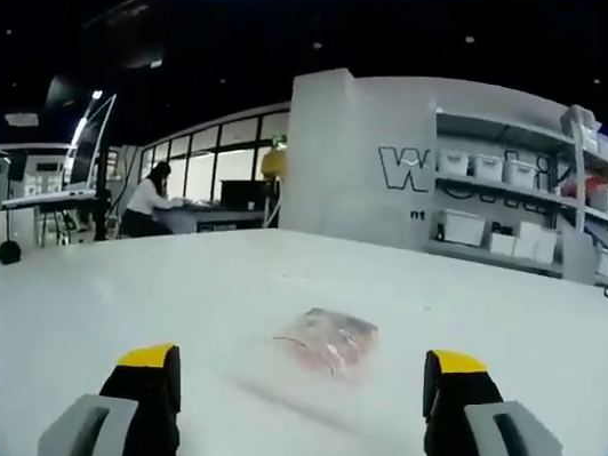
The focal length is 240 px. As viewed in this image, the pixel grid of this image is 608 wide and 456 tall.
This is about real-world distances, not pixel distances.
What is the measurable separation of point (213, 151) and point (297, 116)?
7.700 feet

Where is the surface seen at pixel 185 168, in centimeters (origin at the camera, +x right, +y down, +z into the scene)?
(-255.6, -133.0, 474.6)

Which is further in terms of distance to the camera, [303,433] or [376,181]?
[376,181]

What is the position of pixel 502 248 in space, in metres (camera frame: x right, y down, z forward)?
(1.736, 0.145, 1.597)

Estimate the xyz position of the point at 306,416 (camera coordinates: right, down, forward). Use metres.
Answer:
(0.003, 0.117, 0.118)

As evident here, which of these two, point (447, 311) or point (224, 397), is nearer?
point (224, 397)

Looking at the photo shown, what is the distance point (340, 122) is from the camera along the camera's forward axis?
8.401 ft

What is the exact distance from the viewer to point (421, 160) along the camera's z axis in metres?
2.35

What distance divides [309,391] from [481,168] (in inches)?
90.24

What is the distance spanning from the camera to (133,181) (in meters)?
4.80

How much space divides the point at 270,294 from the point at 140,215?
93.24 inches

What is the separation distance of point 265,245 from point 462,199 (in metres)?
2.31

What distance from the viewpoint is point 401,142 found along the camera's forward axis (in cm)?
244.7

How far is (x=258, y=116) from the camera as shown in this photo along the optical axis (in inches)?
153.33

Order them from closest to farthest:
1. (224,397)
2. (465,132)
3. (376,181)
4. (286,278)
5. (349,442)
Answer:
1. (349,442)
2. (224,397)
3. (286,278)
4. (465,132)
5. (376,181)

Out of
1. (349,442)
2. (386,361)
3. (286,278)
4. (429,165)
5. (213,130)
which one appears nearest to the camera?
(349,442)

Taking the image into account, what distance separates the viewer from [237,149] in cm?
411.9

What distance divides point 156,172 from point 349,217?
7.288 ft

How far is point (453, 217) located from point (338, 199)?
1.25 metres

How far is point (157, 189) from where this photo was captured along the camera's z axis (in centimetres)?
223.1

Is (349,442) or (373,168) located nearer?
(349,442)

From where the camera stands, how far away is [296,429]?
0.348ft

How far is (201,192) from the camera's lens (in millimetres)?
4510
